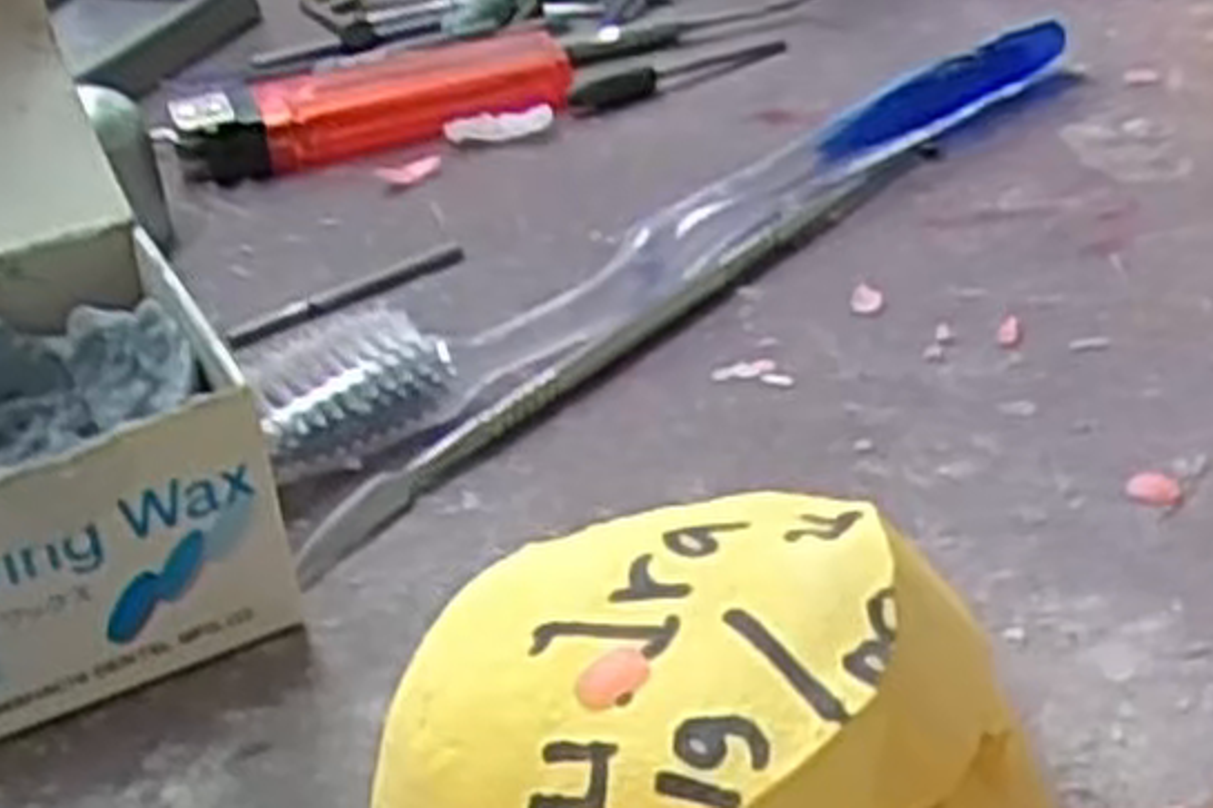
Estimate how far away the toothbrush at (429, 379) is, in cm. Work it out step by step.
Edges: (260, 400), (1057, 60)
Actual span across the view ≈ 14.5 cm
Span in the image = √((1057 − 260)² + (400 − 60)²) = 866 px
Focal length ≈ 1720 px
Distance = focal length × actual span / span in the image = 1720 × 14.5 / 866 = 28.8 cm
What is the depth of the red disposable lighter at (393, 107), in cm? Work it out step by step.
Edges: (174, 147), (573, 66)
Actual span across the view ≈ 8.2 cm
Span in the image = √((573 − 174)² + (147 − 66)²) = 407 px
Distance = focal length × actual span / span in the image = 1720 × 8.2 / 407 = 34.7 cm
